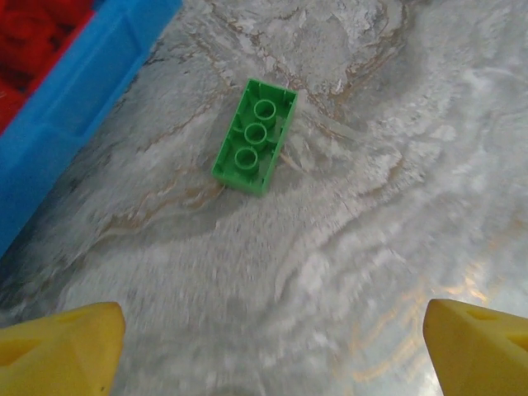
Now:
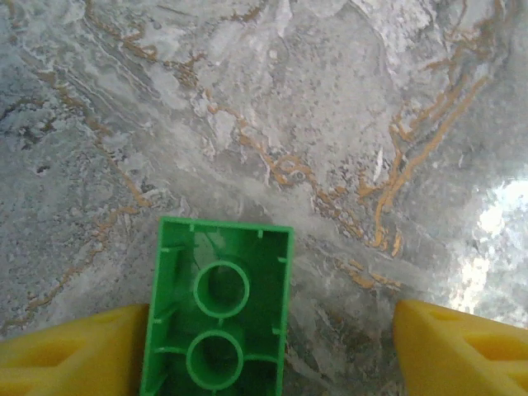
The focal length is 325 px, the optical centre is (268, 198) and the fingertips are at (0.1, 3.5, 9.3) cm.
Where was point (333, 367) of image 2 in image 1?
[308, 167]
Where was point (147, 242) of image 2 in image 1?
[230, 106]
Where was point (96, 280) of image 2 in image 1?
[205, 120]
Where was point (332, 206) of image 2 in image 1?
[315, 100]
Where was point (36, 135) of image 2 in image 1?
[185, 58]
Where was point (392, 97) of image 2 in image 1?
[348, 57]
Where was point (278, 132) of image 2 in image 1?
[294, 67]
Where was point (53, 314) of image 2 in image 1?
[184, 132]
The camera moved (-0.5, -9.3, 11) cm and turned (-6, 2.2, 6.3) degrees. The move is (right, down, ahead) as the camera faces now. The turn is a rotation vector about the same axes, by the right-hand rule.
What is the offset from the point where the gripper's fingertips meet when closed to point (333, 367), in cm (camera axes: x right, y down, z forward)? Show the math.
In image 1: (308, 167)
Lens distortion: small
Corrected for the turn = (308, 167) rotated by (6, -2.2, -6.3) degrees = (290, 129)
Parallax in y = 129 - 367 = -238 px
Pixels from centre = 129 - 198 = -69 px
Depth = (focal length * move down - pixels from centre * move ahead) / parallax = (325 * (-9.3) - (-69) * 11) / (-238) = (-3022.5 - (-759)) / (-238) = -2263.5 / (-238) = 9.5 cm
Right of the camera = (x - centre x) * depth / focal length = (333 - 268) * 9.5 / 325 = 1.9 cm
Down from the camera = (y - centre y) * depth / focal length = (367 - 198) * 9.5 / 325 = 4.9 cm
Offset = (right, down, depth) - fingertips = (1.9, 4.9, 9.5) - (0.1, 3.5, 9.3) = (1.8, 1.4, 0.2) cm
Between the fingers? maybe
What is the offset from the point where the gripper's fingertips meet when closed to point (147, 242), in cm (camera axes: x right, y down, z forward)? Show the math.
In image 1: (230, 106)
Lens distortion: small
Corrected for the turn = (230, 106) rotated by (6, -2.2, -6.3) degrees = (203, 73)
Parallax in y = 73 - 242 = -169 px
Pixels from centre = 73 - 198 = -125 px
Depth = (focal length * move down - pixels from centre * move ahead) / parallax = (325 * (-9.3) - (-125) * 11) / (-169) = (-3022.5 - (-1375)) / (-169) = -1647.5 / (-169) = 9.7 cm
Right of the camera = (x - centre x) * depth / focal length = (147 - 268) * 9.7 / 325 = -3.6 cm
Down from the camera = (y - centre y) * depth / focal length = (242 - 198) * 9.7 / 325 = 1.3 cm
Offset = (right, down, depth) - fingertips = (-3.6, 1.3, 9.7) - (0.1, 3.5, 9.3) = (-3.7, -2.2, 0.4) cm
Between the fingers? no
